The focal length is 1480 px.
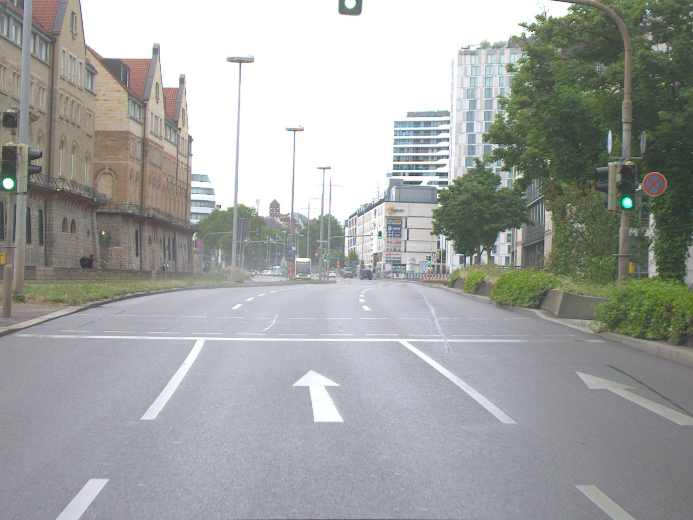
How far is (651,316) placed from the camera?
21.3 meters

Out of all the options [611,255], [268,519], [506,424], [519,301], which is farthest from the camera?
[611,255]

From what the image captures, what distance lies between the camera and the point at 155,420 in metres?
12.2

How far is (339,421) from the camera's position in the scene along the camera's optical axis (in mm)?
12556

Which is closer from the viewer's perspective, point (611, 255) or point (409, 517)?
point (409, 517)

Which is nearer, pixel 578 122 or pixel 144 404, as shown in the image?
pixel 144 404

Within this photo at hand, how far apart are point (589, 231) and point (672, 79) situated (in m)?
7.48

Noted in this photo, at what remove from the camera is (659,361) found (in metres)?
18.5

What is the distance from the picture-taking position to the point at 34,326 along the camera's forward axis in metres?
24.1

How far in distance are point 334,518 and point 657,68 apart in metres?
25.8

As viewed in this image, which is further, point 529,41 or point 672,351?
point 529,41

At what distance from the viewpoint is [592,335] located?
2349 centimetres

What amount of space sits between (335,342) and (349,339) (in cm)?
44

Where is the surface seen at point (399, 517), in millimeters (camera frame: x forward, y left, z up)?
(8203, -291, -1414)

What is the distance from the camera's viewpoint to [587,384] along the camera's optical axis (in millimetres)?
15833

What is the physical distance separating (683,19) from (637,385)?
18.2m

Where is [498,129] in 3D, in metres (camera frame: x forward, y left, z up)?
(58.26, -5.96, 5.07)

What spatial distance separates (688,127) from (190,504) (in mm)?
25828

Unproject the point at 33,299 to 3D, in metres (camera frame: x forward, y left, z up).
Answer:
(30.96, 6.54, -0.83)

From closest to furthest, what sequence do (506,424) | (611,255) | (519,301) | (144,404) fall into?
(506,424)
(144,404)
(519,301)
(611,255)

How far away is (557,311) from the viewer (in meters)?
29.7

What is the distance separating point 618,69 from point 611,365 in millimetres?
17442

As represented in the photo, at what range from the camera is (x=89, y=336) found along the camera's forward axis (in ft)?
74.1
